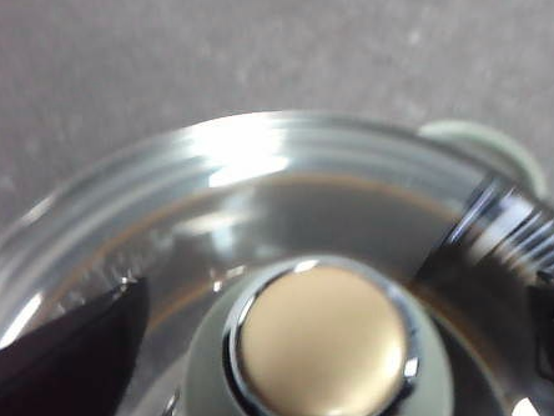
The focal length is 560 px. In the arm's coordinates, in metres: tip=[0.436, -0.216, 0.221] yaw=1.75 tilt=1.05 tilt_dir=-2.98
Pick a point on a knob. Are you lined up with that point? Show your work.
Knob: at (322, 357)
Going straight down, the gripper lands at: (339, 314)
Error right in the image ≈ -0.004 m
Error up in the image ≈ -0.010 m
Image right, in the arm's axes = (cos(yaw), sin(yaw)) = (cos(1.75), sin(1.75)) = (-0.178, 0.984)
Image up, in the arm's axes = (-sin(yaw), cos(yaw)) = (-0.984, -0.178)
Move = error right * image right + error up * image up = -0.004 * (-0.178, 0.984) + (-0.010) * (-0.984, -0.178) = (0.011, -0.002) m
Target = tip + move = (0.436, -0.216) + (0.011, -0.002) = (0.447, -0.218) m
Distance to move = sqrt(0.011^2 + (-0.002)^2) = 0.011 m
Lined up (within 0.02 m)? 0.011 < 0.02, so yes
